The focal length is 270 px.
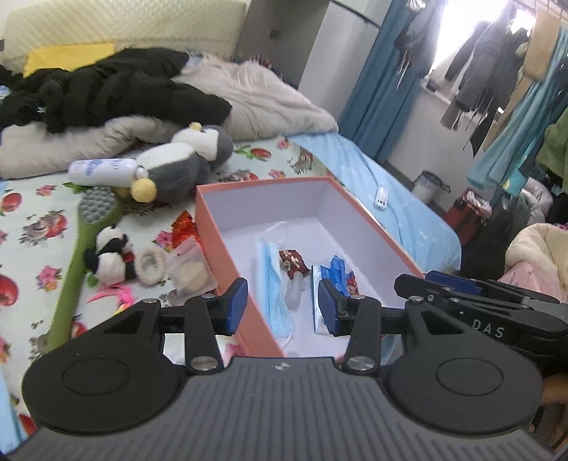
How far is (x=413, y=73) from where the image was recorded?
1849 millimetres

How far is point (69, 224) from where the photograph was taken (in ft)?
1.356

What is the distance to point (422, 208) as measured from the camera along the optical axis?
2.975 feet

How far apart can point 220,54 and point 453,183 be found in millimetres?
2295

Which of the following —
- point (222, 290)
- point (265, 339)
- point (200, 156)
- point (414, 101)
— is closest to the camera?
point (265, 339)

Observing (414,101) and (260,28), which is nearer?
(260,28)

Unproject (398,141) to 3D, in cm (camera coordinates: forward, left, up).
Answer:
(239.8, -114.7, 81.4)

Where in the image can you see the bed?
[32, 227]

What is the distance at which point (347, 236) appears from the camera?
0.581 meters

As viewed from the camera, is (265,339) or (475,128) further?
(475,128)

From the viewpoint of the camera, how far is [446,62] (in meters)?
1.279

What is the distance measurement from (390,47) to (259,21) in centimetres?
122.9

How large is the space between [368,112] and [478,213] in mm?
1486

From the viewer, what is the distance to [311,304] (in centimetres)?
46.5

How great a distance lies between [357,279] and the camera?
0.542 m

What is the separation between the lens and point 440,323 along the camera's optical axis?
7.7 centimetres

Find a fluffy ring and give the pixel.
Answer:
[151, 264]

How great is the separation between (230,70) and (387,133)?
1.743m

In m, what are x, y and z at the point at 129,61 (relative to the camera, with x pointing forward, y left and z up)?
(0.668, 0.525, 0.550)
